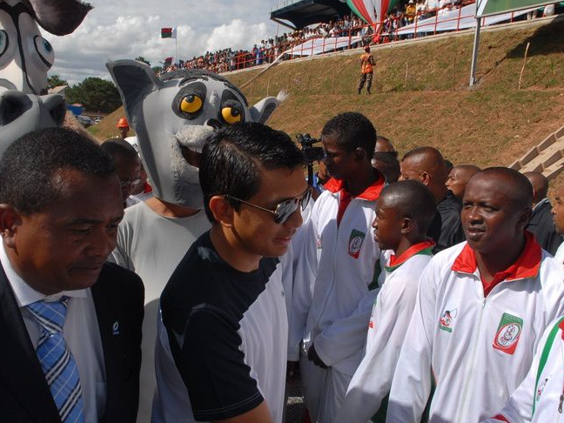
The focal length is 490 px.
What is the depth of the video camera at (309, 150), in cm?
266.2
